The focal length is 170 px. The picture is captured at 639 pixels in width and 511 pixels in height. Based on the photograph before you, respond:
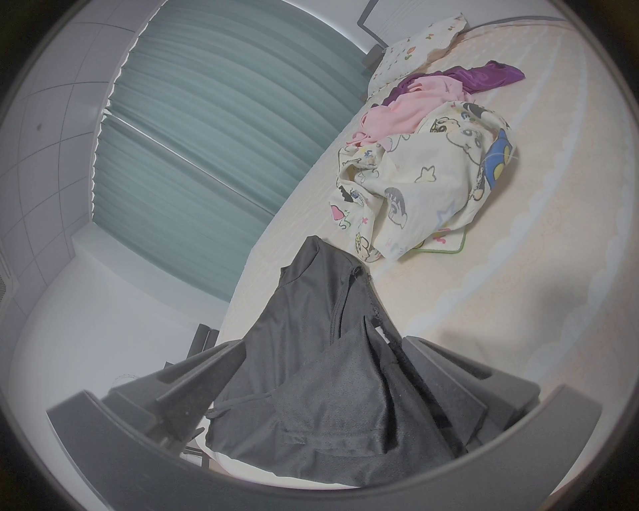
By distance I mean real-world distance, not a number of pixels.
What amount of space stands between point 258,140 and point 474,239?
64.82 inches

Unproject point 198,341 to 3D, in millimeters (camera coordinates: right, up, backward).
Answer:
(-1533, -1092, -1782)

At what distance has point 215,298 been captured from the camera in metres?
2.354

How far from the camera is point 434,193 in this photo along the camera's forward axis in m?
0.114

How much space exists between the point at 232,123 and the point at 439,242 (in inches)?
67.84

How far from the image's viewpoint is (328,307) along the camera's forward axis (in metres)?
0.215

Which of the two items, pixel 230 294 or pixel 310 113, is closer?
pixel 310 113

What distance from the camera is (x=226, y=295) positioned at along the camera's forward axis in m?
2.404

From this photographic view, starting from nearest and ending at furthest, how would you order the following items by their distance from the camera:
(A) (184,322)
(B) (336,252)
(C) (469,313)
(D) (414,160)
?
(C) (469,313)
(D) (414,160)
(B) (336,252)
(A) (184,322)

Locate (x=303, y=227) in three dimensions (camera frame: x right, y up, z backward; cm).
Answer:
(-4.9, 8.4, -51.8)

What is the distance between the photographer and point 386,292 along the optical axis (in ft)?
0.549

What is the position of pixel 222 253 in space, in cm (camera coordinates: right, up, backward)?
(-117.8, 2.8, -194.2)

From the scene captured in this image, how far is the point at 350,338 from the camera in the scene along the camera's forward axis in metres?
0.150

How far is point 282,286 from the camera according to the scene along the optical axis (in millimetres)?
357

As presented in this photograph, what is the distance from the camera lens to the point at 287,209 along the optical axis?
3.282 feet

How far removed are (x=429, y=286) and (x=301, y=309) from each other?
0.197 metres

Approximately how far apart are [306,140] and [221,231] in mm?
1297

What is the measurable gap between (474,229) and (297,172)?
1.573m

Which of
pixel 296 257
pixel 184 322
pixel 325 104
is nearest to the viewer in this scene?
pixel 296 257

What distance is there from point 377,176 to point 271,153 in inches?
58.61

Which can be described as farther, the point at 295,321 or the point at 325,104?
the point at 325,104

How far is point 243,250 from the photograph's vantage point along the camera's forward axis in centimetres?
193.5

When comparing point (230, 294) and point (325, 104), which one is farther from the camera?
point (230, 294)
